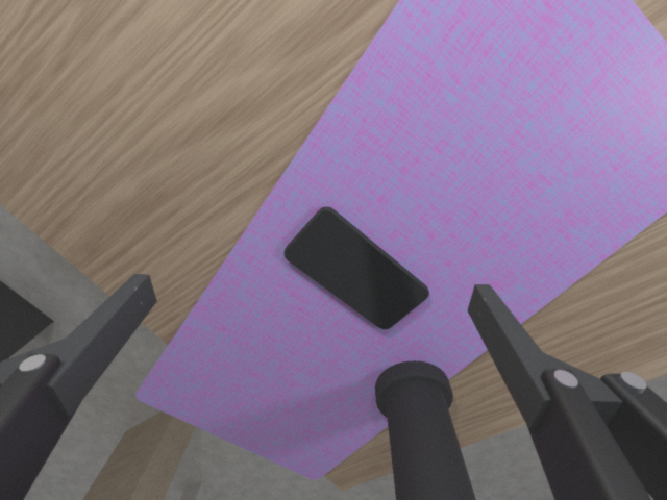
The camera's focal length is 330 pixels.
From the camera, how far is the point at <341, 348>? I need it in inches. The camera is 15 inches from the point at <341, 348>.
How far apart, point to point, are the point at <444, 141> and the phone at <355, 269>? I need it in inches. About 5 inches.
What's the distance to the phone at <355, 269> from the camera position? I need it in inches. The depth is 13 inches.
